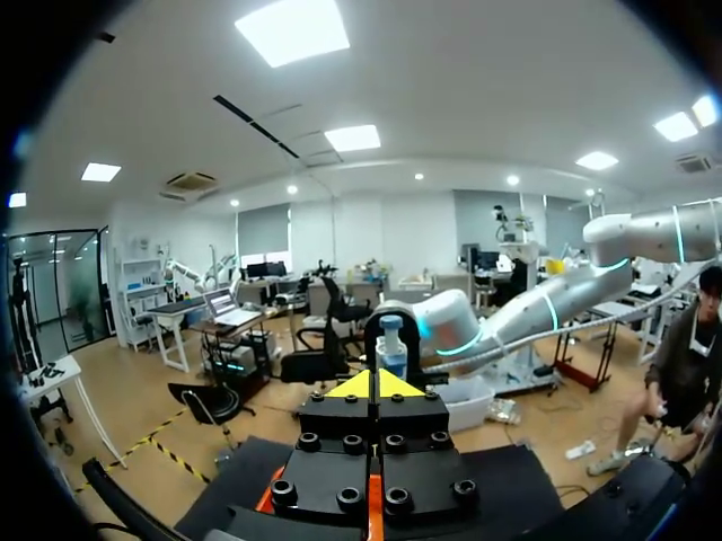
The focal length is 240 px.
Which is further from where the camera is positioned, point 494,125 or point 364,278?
point 364,278

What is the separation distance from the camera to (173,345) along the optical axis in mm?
2677

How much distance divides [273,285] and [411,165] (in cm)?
364.8

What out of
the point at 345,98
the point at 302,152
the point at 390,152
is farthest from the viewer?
the point at 390,152

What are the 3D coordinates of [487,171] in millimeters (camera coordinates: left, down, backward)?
(-1936, -1852, -3393)

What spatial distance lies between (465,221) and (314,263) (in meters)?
3.391

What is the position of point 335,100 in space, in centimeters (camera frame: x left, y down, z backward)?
(33.7, -164.7, -170.1)

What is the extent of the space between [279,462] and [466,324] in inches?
19.72

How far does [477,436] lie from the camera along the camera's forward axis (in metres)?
1.233

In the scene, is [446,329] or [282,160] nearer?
[446,329]

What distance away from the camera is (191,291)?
3.664 metres

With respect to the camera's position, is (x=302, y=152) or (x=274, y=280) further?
(x=274, y=280)

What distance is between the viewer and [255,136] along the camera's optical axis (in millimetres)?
2089

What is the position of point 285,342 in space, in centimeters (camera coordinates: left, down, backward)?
(121.5, 84.6, -313.4)

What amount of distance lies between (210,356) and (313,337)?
1.808 m

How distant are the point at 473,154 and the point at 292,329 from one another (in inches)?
131.47

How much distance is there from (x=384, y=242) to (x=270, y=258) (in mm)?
2568

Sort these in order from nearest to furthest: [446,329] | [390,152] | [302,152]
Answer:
[446,329] < [302,152] < [390,152]

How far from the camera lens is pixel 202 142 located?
5.996ft

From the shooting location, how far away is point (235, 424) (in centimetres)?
138.6

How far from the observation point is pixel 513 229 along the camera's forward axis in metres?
1.780

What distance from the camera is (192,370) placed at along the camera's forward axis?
2.110 metres

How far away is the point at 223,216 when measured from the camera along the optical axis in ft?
16.581
